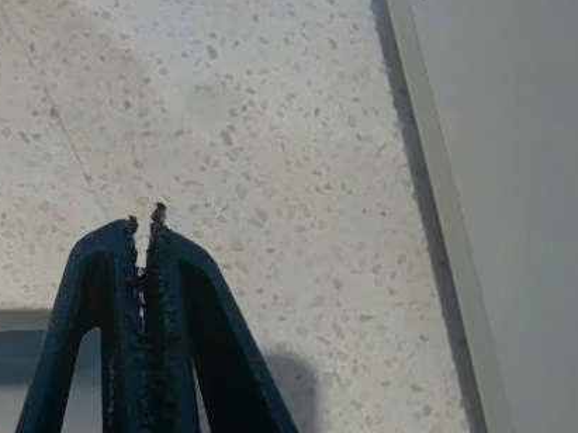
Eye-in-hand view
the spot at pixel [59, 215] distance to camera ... 28.5 centimetres.
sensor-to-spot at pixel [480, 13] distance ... 28.0 centimetres.
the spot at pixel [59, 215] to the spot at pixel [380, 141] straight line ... 11.1 centimetres.
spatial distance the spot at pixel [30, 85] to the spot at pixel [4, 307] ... 7.6 centimetres.
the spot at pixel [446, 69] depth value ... 29.5 centimetres.
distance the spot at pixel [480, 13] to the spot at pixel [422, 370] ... 10.9 centimetres.
